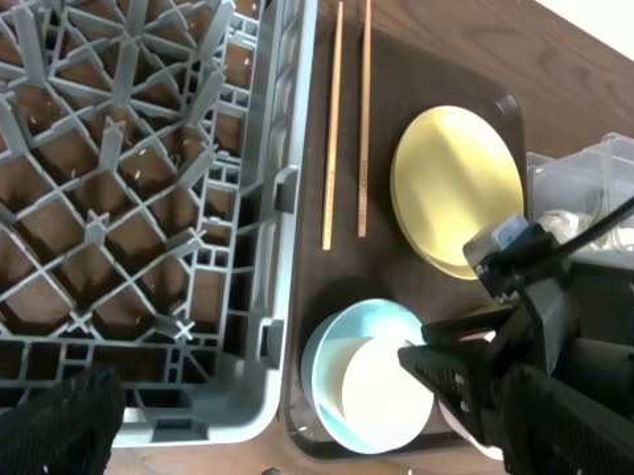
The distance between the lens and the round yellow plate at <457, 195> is 47.4 cm.
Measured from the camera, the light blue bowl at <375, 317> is 34.9 cm away.
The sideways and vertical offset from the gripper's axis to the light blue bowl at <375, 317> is 5.6 cm right and 13.9 cm down.
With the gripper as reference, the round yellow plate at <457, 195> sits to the right.
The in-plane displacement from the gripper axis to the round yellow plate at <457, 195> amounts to 16.6 cm right and 9.5 cm down.
